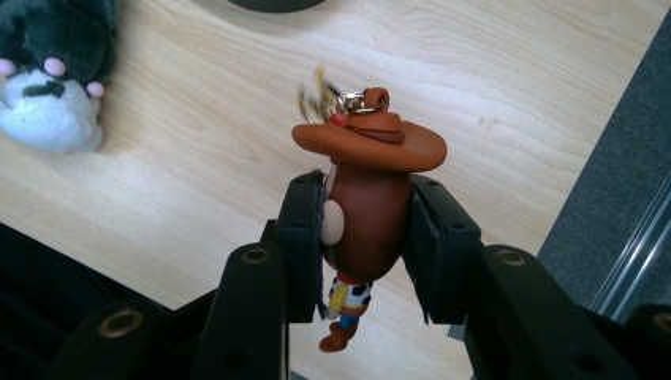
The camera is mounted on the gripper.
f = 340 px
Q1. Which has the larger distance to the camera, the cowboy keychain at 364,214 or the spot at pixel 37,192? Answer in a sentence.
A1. It's the spot at pixel 37,192.

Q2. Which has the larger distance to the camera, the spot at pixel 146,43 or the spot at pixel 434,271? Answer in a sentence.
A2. It's the spot at pixel 146,43.

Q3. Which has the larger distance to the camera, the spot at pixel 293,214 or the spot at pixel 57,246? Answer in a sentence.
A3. It's the spot at pixel 57,246.

